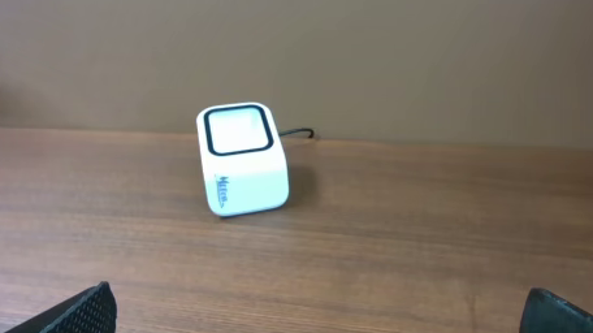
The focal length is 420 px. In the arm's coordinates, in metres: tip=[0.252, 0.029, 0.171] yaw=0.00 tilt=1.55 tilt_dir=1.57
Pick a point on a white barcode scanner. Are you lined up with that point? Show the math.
White barcode scanner: at (242, 154)
Where the gripper would land, going straight down: below the image
Error right in the image ≈ -0.085 m
Error up in the image ≈ 0.340 m
Image right, in the arm's axes = (cos(yaw), sin(yaw)) = (cos(0.00), sin(0.00)) = (1.000, 0.000)
Image up, in the arm's axes = (-sin(yaw), cos(yaw)) = (0.000, 1.000)
Move = error right · image right + error up · image up = -0.085 · (1.000, 0.000) + 0.340 · (0.000, 1.000) = (-0.085, 0.340) m
New position = tip + move = (0.252, 0.029) + (-0.085, 0.340) = (0.167, 0.369) m
Length of the move = √((-0.085)² + 0.340²) = 0.350 m
Lined up (within 0.02 m)? 0.350 ≥ 0.02, so no
